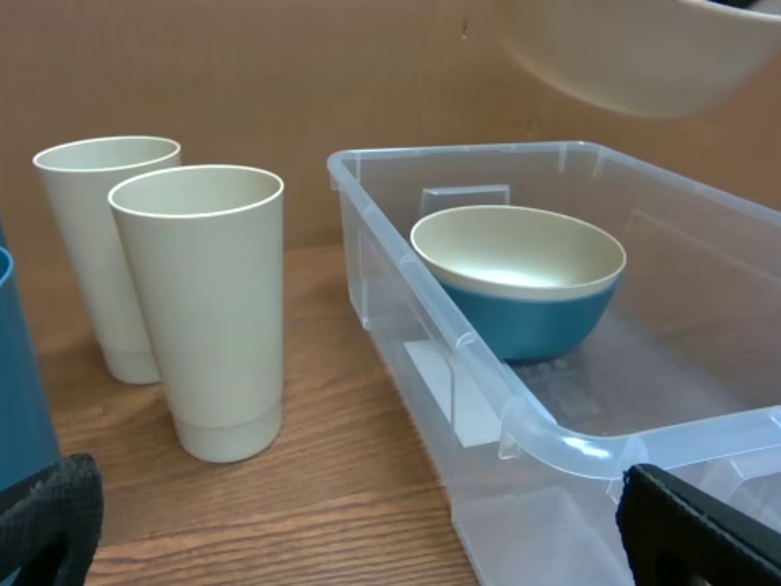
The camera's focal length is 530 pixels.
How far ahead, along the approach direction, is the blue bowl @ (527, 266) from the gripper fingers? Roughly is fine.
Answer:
About 37 cm
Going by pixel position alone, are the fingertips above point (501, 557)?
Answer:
Yes
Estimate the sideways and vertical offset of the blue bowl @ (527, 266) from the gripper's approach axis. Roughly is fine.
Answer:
15 cm to the right, then 12 cm down
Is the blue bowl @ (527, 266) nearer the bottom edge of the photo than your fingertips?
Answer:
No
